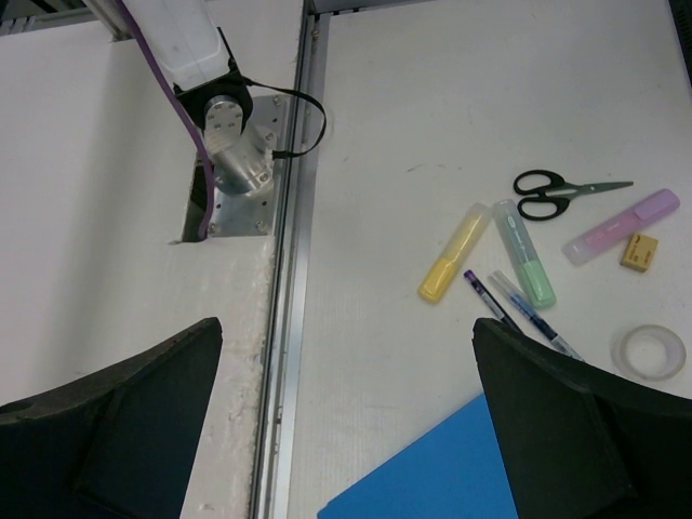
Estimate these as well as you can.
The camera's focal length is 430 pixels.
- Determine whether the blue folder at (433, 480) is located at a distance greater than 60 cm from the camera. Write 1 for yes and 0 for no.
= 0
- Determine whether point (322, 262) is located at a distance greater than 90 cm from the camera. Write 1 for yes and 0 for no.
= 0
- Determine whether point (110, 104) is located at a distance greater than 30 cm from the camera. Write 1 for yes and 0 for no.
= 1
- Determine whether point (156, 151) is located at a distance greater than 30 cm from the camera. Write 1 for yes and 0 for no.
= 1
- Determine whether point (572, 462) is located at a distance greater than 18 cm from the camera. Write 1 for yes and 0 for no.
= 0
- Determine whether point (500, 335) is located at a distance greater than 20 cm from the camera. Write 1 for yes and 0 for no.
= 0
